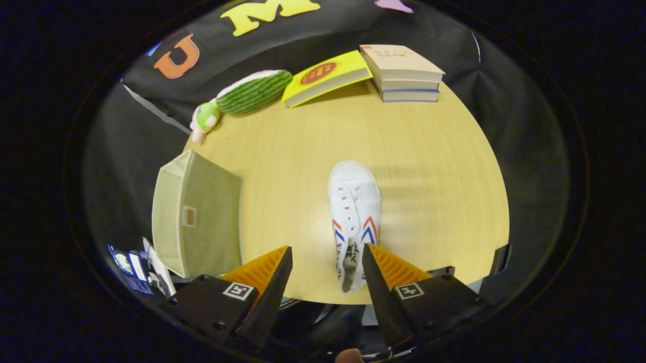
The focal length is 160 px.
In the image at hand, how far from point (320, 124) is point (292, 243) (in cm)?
32.4

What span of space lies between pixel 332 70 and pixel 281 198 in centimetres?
40.6

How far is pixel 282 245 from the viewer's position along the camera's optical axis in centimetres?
29.2

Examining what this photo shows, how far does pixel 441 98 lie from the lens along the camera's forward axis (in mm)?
324

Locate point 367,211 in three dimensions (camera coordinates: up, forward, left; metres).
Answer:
(-0.048, 0.237, -0.060)

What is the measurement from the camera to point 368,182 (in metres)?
0.258

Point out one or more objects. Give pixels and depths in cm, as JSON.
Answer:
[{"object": "yellow book", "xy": [325, 75], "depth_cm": 34.2}, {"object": "beige fabric storage box", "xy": [197, 217], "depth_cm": 22.4}, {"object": "green striped plush toy", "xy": [247, 93], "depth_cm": 37.7}, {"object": "white canvas shoe", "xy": [353, 212], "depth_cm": 23.9}, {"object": "wooden table", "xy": [434, 167], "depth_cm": 27.3}]

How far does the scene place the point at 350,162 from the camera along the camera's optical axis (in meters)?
0.293

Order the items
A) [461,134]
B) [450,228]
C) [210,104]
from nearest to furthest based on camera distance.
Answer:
[450,228] → [461,134] → [210,104]

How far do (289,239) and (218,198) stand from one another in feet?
0.608

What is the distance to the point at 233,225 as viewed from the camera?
1.059ft

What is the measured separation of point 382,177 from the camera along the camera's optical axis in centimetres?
29.4

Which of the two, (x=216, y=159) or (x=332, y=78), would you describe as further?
(x=216, y=159)

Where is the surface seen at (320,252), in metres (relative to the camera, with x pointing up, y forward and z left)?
(-0.142, 0.269, 0.012)

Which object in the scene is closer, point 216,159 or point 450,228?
point 450,228

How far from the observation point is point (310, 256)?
0.271 m

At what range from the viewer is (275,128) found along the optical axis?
425 mm

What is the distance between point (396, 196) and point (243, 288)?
0.273 meters
